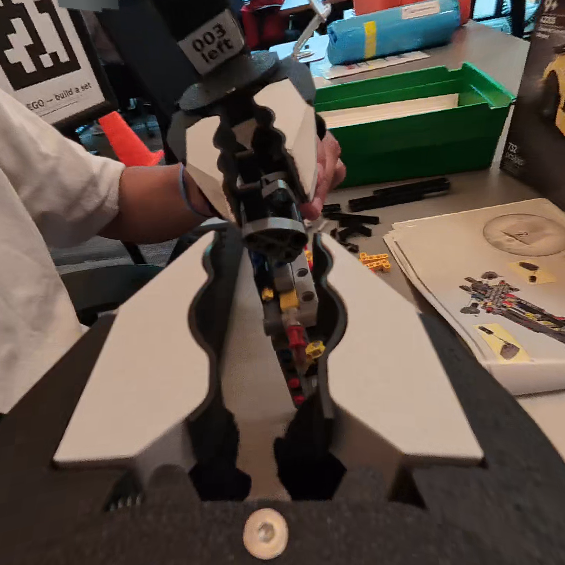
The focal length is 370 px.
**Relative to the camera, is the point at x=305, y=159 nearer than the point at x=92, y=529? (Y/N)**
N

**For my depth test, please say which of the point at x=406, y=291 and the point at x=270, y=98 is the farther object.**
the point at x=406, y=291

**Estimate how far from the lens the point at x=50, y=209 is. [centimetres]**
around 39.7 centimeters

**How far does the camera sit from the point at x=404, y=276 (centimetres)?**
around 42.5 centimeters

